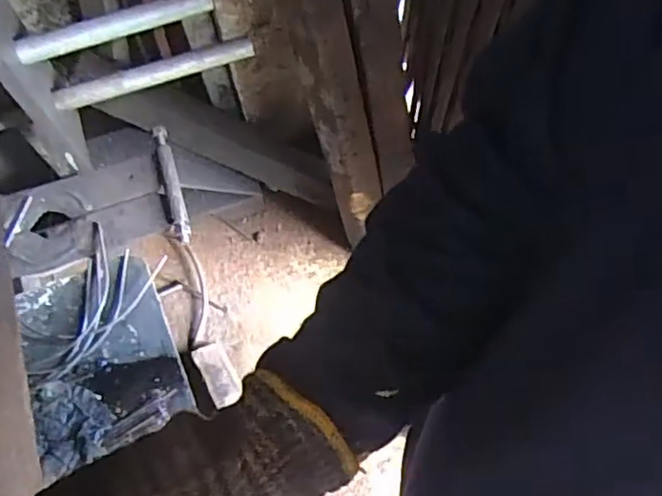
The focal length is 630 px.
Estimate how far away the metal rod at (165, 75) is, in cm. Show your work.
Opposite edges: (54, 103), (251, 44)
Real size ≈ 25.4 cm
Size in the image = sqrt((251 - 54)^2 + (103 - 44)^2) = 206 px
Depth = focal length * real size / size in the image = 630 * 25.4 / 206 = 77.7 cm
